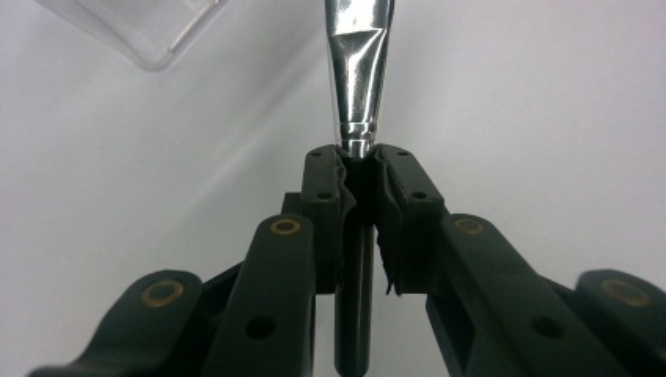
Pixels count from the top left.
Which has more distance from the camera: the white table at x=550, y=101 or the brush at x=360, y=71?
The white table is the more distant one.
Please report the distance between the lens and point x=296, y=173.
Approximately 14.5 cm.
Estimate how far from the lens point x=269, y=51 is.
Depth: 14.3 cm.
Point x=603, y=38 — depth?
14.9 cm, roughly.
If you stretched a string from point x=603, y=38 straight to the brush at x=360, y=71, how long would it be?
About 13.4 cm apart.
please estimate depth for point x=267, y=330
It's roughly 5.3 cm from the lens.
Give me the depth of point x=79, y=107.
14.0 cm.
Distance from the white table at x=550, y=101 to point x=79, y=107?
Roughly 20.1 cm.
